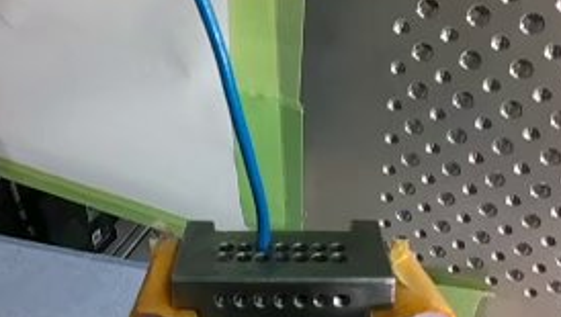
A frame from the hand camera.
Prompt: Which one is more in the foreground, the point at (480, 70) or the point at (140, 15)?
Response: the point at (480, 70)

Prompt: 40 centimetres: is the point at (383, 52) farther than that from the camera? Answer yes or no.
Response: no

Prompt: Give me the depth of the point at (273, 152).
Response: 34.8 centimetres

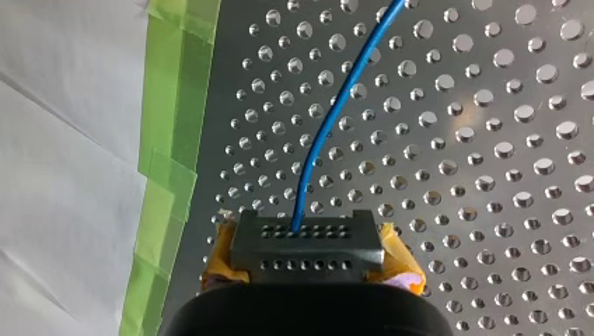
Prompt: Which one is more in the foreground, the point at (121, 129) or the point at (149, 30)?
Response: the point at (149, 30)

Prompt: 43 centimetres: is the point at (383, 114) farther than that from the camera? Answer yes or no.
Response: no

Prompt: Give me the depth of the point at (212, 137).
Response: 28.6 centimetres

